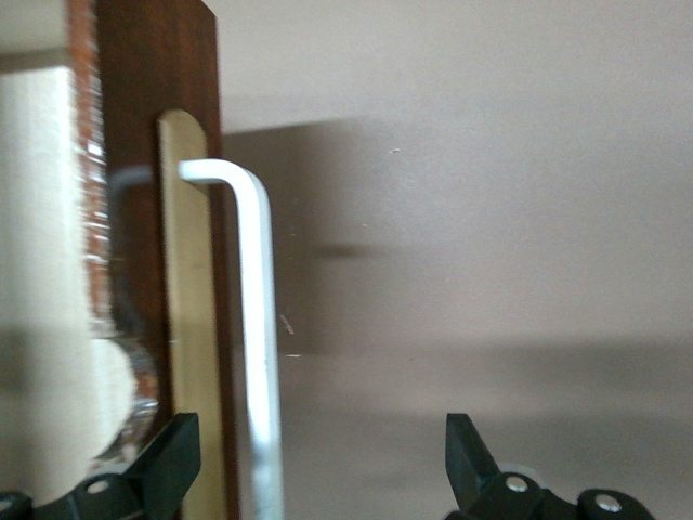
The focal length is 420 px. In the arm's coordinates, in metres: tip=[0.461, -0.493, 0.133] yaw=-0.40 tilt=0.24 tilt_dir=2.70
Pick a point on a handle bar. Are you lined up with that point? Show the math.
Handle bar: at (260, 325)
Spot straight below the gripper: (382, 336)
Gap right in the picture ≈ -0.021 m
Gap up in the picture ≈ 0.041 m
Picture right, in the arm's axes = (cos(yaw), sin(yaw)) = (cos(-0.40), sin(-0.40)) = (0.921, -0.389)
Picture up, in the arm's axes = (-sin(yaw), cos(yaw)) = (0.389, 0.921)
Move = gap right * picture right + gap up * picture up = -0.021 * (0.921, -0.389) + 0.041 * (0.389, 0.921) = (-0.003, 0.046) m
New position = tip + move = (0.461, -0.493) + (-0.003, 0.046) = (0.458, -0.447) m
Length of the move = sqrt((-0.003)^2 + 0.046^2) = 0.046 m
Lined up (within 0.02 m)? 0.046 >= 0.02, so no
